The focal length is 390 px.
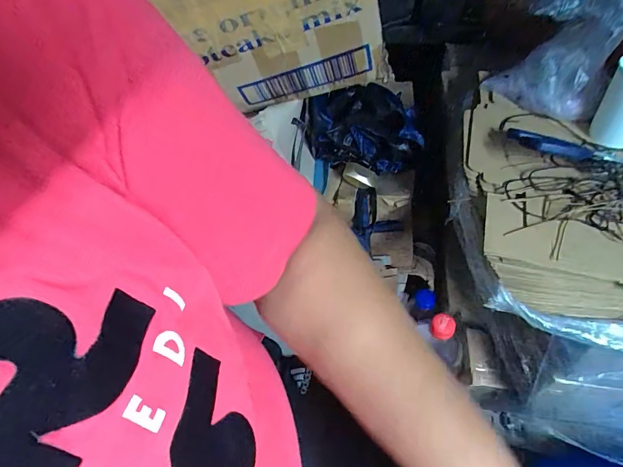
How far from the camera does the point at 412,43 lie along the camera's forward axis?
0.765m

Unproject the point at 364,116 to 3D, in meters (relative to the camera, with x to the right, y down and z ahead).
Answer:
(0.072, -0.160, 0.529)

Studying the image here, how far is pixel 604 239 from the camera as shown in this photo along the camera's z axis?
1.217 feet

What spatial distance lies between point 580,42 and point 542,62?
4.2 centimetres

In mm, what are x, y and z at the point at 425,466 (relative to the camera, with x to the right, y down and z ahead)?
(61, 124, 204)

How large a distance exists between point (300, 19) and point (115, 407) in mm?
388

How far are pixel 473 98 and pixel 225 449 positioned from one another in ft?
1.758

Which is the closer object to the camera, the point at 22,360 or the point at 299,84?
the point at 22,360

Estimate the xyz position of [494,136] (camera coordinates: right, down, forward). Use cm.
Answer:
(22.1, -11.8, 46.5)

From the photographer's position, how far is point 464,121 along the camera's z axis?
515 mm

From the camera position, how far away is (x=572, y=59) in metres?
0.454

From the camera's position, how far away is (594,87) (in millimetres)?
442

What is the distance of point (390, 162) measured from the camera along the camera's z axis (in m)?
0.579

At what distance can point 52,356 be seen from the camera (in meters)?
0.117

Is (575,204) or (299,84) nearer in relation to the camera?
(575,204)

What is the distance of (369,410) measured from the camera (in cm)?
23.8

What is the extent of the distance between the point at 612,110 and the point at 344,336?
0.422m

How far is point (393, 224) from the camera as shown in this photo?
0.569 metres

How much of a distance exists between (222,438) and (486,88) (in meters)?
0.545

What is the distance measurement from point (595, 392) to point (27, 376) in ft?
1.797

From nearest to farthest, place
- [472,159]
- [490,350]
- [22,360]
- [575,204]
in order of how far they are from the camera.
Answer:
[22,360] < [575,204] < [472,159] < [490,350]

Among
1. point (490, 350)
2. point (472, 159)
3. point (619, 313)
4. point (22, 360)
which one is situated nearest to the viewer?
point (22, 360)

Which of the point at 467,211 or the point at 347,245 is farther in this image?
the point at 467,211
